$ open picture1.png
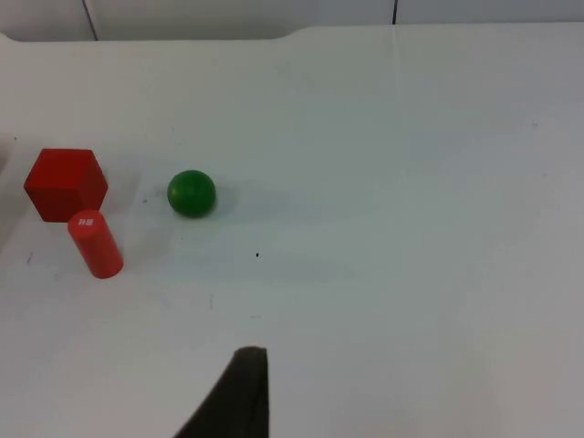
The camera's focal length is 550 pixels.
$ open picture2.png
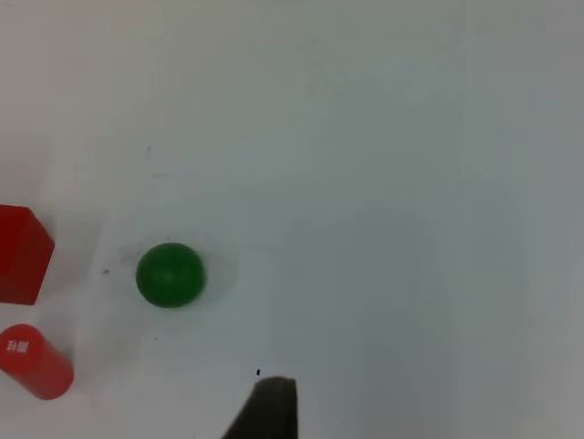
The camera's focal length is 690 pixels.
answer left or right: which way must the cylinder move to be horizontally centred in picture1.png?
right

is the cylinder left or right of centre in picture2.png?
left

